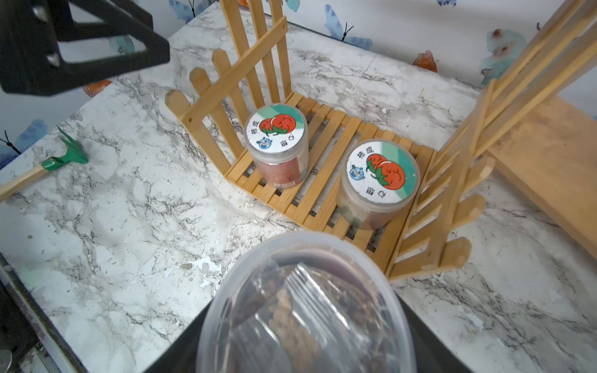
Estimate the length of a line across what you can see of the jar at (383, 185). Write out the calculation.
Actual span ~ 8.0 cm
Edges: (341, 180), (416, 190)
Span in the image = sqrt((416 - 341)**2 + (190 - 180)**2) = 76 px
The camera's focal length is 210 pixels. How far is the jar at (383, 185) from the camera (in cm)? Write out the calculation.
Distance = focal length * actual span / span in the image = 210 * 8.0 / 76 = 22.1 cm
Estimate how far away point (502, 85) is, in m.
0.212
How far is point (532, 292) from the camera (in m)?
0.270
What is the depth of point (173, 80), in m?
0.485
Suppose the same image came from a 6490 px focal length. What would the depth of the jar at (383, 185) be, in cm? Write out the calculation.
Distance = focal length * actual span / span in the image = 6490 * 8.0 / 76 = 683.2 cm
